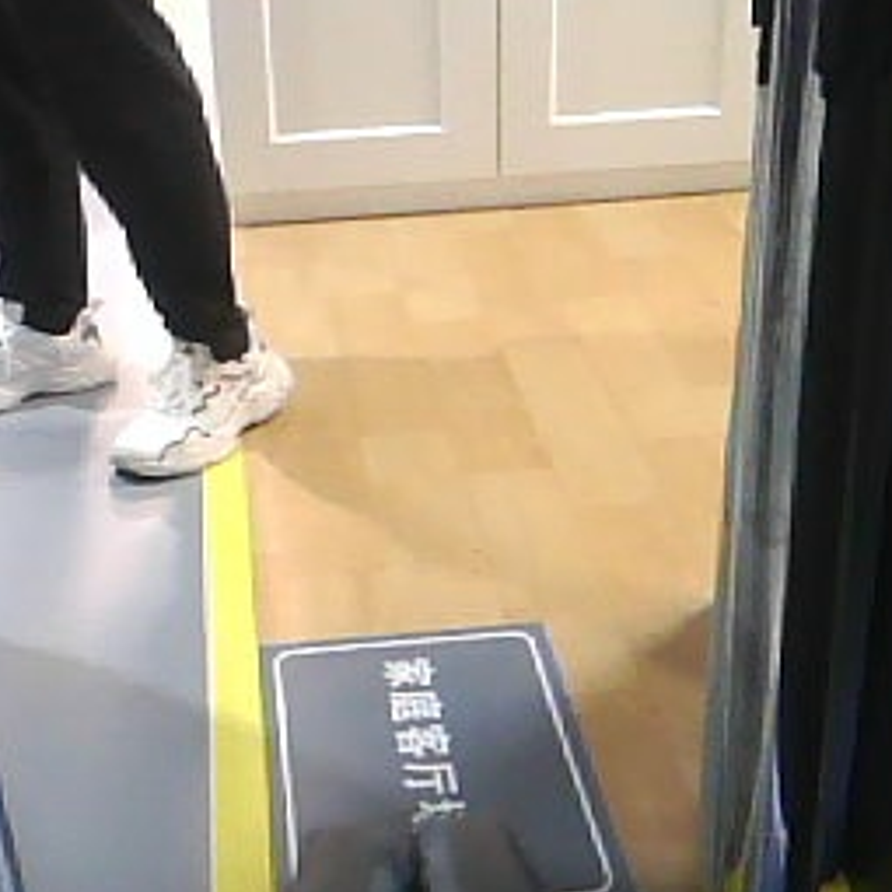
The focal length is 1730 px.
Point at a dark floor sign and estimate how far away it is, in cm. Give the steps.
Position in the image: (397, 725)
Edge pixels: (280, 786), (587, 762)
Size in pixels = sqrt((587 - 280)^2 + (786 - 762)^2) = 308 px
Actual size: about 29.7 cm
Depth = focal length * actual size / size in pixels = 1730 * 29.7 / 308 = 166.8 cm
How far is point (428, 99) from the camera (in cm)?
301.2
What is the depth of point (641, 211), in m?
3.037
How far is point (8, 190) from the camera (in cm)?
230.9
